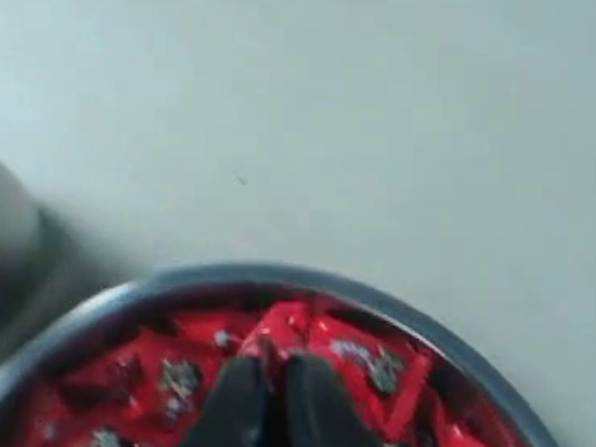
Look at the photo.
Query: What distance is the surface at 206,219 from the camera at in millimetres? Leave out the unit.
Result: 315
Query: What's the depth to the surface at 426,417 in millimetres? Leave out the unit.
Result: 282
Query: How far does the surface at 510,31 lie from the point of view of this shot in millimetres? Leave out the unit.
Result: 335
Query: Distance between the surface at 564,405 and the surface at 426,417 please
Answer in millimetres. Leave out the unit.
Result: 58
